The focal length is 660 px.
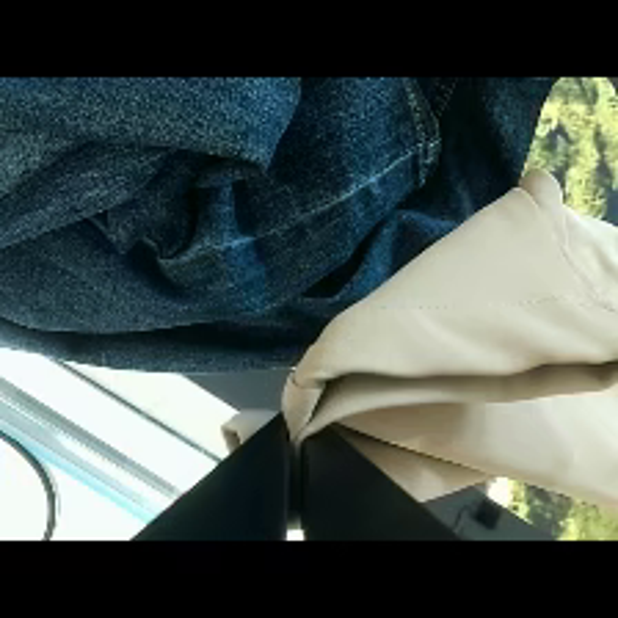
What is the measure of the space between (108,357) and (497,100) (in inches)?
8.65

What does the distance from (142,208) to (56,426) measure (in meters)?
0.187

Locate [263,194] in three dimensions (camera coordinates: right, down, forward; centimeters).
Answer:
(-1.1, -5.3, 27.8)

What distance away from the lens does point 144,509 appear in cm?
39.4

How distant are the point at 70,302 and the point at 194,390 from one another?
0.364 feet

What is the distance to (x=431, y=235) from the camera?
304 mm

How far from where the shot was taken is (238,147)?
234mm

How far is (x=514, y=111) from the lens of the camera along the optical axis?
1.001 feet

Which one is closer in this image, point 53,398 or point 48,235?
point 48,235

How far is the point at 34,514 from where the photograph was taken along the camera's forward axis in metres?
0.396

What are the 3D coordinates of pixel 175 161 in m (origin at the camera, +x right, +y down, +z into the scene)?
(-0.043, -0.060, 0.252)

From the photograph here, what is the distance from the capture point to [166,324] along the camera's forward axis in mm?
294

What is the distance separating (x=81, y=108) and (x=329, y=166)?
0.350 feet

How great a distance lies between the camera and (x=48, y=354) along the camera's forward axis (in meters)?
0.324

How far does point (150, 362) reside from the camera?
325 millimetres

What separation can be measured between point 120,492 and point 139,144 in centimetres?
23.5

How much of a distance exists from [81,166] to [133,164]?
0.060 ft

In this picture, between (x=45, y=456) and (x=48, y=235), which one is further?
(x=45, y=456)

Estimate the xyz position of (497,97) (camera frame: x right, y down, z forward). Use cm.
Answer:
(9.6, -10.2, 30.4)

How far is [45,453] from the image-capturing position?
15.48 inches
